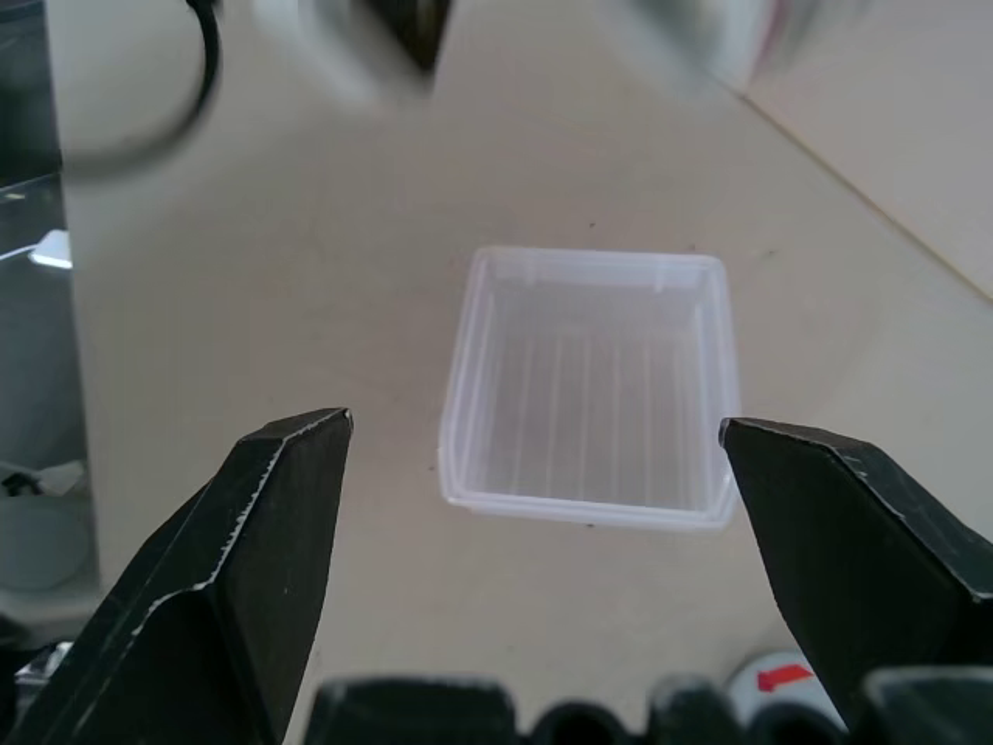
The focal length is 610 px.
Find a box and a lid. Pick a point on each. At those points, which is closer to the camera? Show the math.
Box: at (593, 385), depth ≈ 26.7 cm
Lid: at (770, 677), depth ≈ 20.5 cm
Comparison: 20.5 < 26.7
Closer to the camera: lid
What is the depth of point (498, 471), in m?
0.249
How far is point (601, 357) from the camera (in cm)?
27.4
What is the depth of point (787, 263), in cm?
30.3
